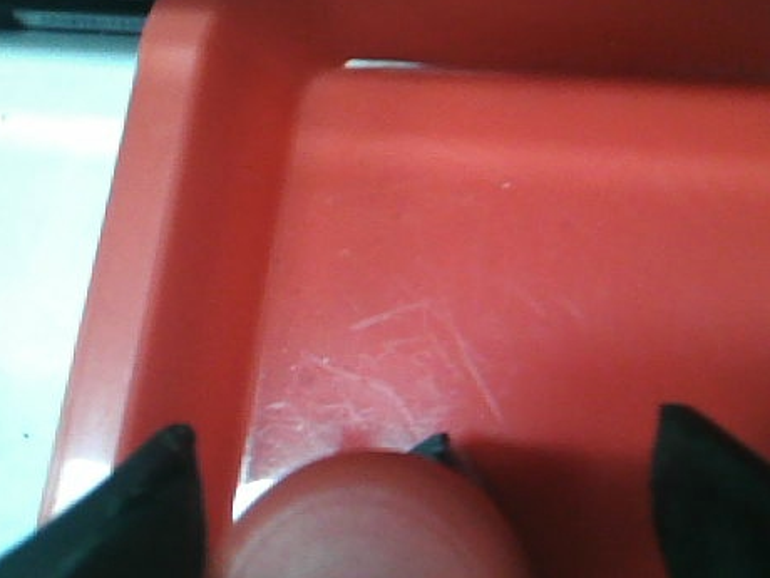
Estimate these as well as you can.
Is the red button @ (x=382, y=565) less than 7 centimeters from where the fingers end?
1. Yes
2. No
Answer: 1. Yes
